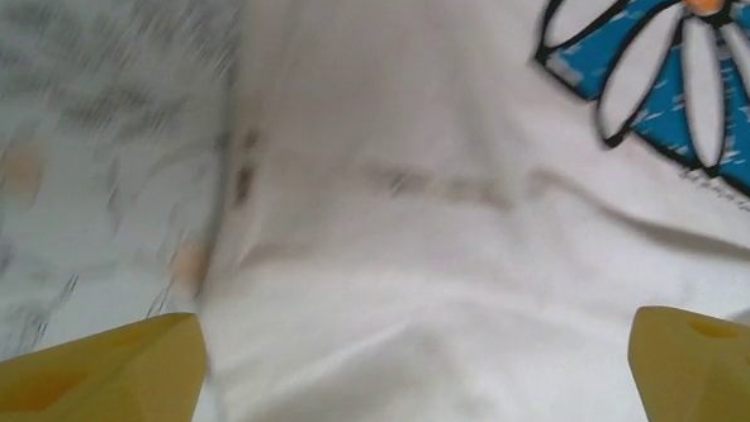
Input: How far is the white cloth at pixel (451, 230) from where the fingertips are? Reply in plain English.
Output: The white cloth sits 4.3 inches from the gripper's fingertips.
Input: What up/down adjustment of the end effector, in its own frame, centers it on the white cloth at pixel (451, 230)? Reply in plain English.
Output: For the arm to point straight at the white cloth at pixel (451, 230), its up/down shift in the tool frame is 1.8 inches down.
